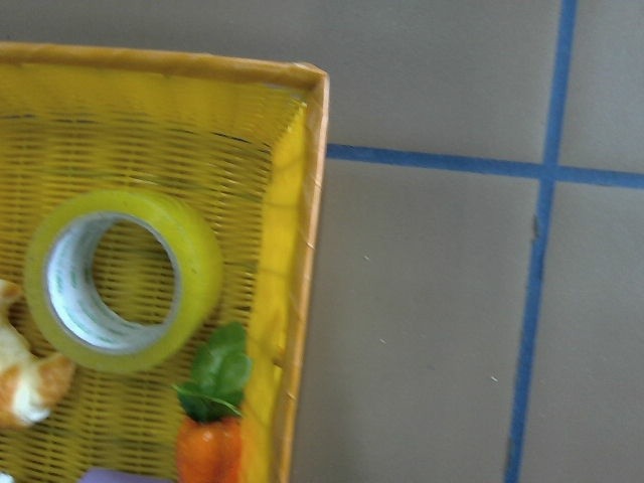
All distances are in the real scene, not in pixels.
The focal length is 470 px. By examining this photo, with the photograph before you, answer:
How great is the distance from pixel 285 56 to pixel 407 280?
173 millimetres

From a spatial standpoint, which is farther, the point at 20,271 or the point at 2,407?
the point at 20,271

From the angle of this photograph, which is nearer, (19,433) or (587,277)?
(587,277)

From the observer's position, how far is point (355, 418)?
322 millimetres

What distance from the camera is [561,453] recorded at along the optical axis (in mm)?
314

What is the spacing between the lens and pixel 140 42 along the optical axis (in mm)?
324

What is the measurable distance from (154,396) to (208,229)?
12.5cm

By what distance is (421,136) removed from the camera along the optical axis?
311 millimetres

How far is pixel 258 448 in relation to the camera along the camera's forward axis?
0.924 ft

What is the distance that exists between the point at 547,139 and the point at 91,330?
1.044ft

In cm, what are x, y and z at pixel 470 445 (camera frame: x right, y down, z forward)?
(10.1, 14.0, 31.8)

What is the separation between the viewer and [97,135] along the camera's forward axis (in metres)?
0.319

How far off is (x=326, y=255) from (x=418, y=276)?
6.4cm

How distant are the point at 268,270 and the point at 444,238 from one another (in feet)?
0.392

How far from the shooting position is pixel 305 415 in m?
0.323

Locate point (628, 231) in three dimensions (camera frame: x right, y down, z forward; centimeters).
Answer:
(20.1, -0.5, 30.5)

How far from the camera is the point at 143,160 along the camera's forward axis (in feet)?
1.044

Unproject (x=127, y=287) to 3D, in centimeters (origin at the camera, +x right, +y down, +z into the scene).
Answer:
(-13.7, 3.3, 32.4)

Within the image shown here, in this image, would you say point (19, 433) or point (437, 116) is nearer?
point (437, 116)

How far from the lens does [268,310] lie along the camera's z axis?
29.0cm

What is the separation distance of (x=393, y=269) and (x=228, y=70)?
0.532ft
